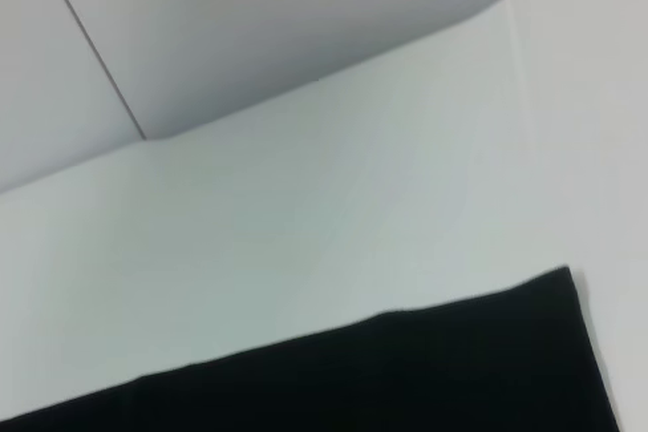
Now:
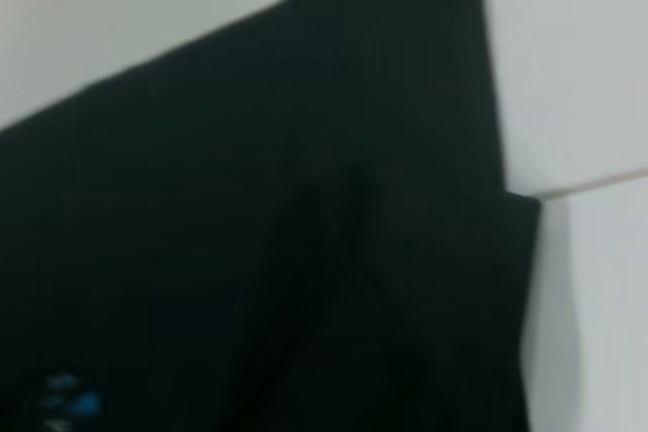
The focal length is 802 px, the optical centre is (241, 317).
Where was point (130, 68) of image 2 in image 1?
[192, 365]
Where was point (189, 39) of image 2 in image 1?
[258, 344]
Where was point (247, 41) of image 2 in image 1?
[325, 356]
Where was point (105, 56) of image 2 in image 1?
[164, 349]
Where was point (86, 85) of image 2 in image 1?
[142, 376]
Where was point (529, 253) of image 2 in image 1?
out of view
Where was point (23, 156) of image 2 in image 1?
out of view
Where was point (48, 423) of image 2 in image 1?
out of view
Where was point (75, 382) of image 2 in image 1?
out of view
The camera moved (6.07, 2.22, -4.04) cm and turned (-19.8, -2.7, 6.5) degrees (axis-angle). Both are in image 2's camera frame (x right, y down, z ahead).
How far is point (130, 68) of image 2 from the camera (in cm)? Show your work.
Same point in image 1: (192, 365)
Lens distortion: small
Corrected for the turn = (192, 365) rotated by (19.8, 2.7, -6.5) degrees = (219, 85)
Parallax in x = 219 − 130 = 89 px
Pixels from centre = 219 − 241 = -22 px
Depth = (focal length × move right − pixels from centre × move ahead) ÷ parallax = (802 × 6.07 − (-22) × (-4.04)) ÷ 89 = (4868.14 − 88.88) ÷ 89 = 4779.26 ÷ 89 = 53.7 cm
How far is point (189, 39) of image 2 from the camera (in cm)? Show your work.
Same point in image 1: (258, 344)
Lens distortion: small
Corrected for the turn = (258, 344) rotated by (19.8, 2.7, -6.5) degrees = (285, 54)
Parallax in x = 285 − 189 = 96 px
Pixels from centre = 285 − 241 = 44 px
Depth = (focal length × move right − pixels from centre × move ahead) ÷ parallax = (802 × 6.07 − 44 × (-4.04)) ÷ 96 = (4868.14 − (-177.76)) ÷ 96 = 5045.9 ÷ 96 = 52.6 cm
